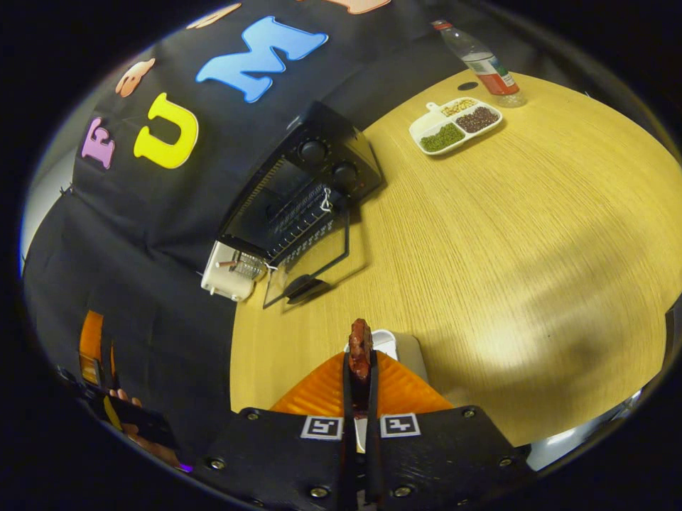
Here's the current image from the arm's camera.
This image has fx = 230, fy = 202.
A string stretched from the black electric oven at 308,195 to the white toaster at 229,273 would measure 36.3 centimetres.
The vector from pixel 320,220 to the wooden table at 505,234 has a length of 28.3 centimetres.
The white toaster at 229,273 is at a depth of 62.3 centimetres.
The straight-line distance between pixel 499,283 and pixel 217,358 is 139.7 centimetres.
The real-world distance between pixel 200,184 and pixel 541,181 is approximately 91.1 centimetres.
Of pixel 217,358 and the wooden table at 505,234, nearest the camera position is the wooden table at 505,234.
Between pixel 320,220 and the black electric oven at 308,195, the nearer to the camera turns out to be pixel 320,220.
